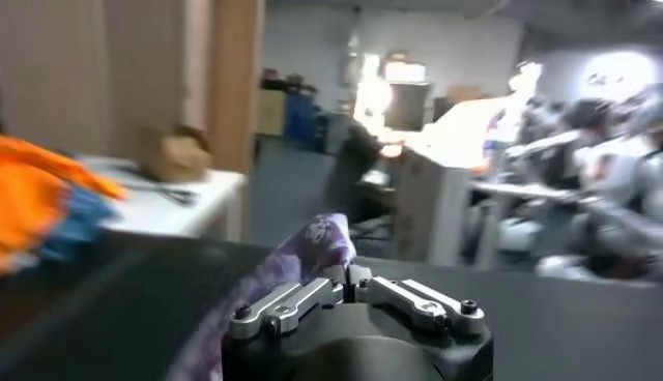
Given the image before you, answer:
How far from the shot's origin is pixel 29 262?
1.751 ft

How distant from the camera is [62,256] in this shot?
0.55m

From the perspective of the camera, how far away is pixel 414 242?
1.68 m

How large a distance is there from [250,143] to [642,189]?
2.14 m

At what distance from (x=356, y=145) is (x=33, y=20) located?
207.8 centimetres

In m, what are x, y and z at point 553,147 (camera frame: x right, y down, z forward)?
(1.705, -0.340, 2.597)

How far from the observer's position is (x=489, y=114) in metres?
2.53

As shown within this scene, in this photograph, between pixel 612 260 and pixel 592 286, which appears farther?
pixel 612 260

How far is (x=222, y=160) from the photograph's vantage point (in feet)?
7.45

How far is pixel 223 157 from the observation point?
2.26m

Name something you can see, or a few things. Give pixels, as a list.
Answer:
- cloth (301, 259)

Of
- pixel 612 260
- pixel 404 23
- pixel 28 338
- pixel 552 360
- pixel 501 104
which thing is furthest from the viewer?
pixel 404 23

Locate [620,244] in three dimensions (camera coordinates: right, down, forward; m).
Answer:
(1.582, 0.291, 1.851)

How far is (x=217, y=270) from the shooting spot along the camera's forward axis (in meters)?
0.57

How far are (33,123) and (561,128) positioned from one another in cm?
351.2

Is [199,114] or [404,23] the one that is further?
[404,23]

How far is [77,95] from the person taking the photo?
186.5cm

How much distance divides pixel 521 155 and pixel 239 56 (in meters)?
2.16
